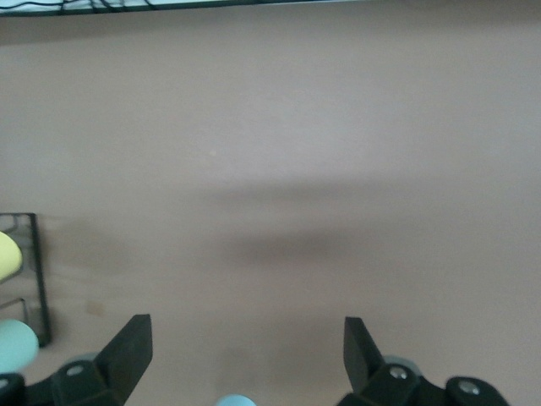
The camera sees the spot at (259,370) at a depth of 0.542 metres.
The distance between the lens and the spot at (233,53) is 0.478 metres.
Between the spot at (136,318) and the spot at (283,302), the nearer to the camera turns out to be the spot at (136,318).
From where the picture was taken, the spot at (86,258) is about 0.529 metres away.
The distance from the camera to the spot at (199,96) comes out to 0.489 metres.
